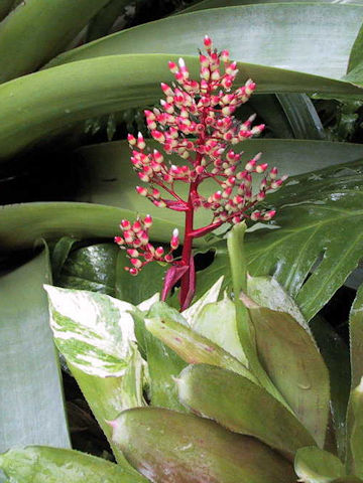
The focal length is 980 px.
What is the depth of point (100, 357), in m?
0.839
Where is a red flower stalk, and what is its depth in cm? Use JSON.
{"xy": [204, 158], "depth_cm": 97.6}
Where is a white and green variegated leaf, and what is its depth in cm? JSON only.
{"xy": [92, 330], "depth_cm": 85.6}
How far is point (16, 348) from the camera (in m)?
1.046
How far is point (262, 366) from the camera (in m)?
0.792
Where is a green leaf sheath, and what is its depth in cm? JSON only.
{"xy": [293, 367], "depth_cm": 78.1}
